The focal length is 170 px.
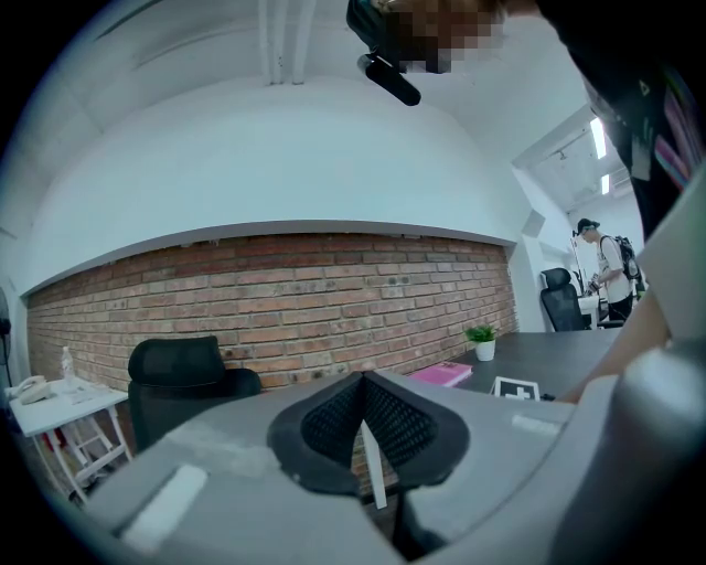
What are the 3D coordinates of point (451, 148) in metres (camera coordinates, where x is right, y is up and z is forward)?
(0.753, 1.077, 0.982)

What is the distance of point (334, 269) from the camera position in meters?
0.695

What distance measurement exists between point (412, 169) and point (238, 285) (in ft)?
3.315

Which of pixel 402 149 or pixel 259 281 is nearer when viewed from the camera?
pixel 259 281

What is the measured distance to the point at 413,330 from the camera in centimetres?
73.4

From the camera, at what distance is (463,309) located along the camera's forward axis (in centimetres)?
83.8

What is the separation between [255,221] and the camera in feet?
1.678

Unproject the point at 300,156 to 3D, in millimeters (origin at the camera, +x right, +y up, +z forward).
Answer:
(-246, 573, 611)

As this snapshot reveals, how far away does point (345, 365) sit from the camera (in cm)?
63.0

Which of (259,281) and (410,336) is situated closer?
(259,281)

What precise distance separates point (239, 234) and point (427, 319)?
2.975 feet

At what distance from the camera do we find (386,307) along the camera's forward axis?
2.369 ft

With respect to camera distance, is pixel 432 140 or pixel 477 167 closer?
pixel 432 140

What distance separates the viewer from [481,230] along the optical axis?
83.3 cm

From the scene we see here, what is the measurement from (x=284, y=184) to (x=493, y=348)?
1.149 meters

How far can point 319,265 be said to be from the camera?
2.239ft

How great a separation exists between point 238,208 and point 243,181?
133 mm

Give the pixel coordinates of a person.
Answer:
(607,270)
